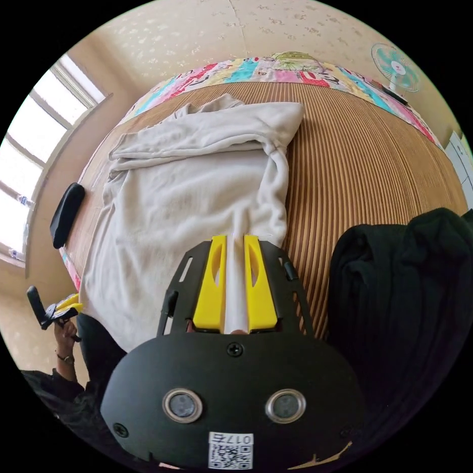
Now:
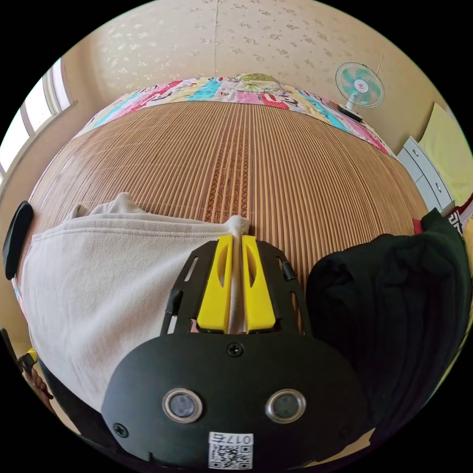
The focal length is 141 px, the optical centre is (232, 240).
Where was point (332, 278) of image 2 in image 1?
[355, 252]
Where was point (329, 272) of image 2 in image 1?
[353, 245]
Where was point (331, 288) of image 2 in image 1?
[353, 263]
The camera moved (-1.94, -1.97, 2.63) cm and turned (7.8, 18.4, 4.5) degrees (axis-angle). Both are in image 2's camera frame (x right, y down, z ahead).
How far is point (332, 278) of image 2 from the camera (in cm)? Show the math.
Match in image 1: (355, 252)
Lens distortion: too large to triangulate
Estimated depth: about 13.7 cm
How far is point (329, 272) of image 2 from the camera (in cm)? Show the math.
Match in image 1: (353, 245)
Lens distortion: too large to triangulate
Estimated depth: about 14.0 cm
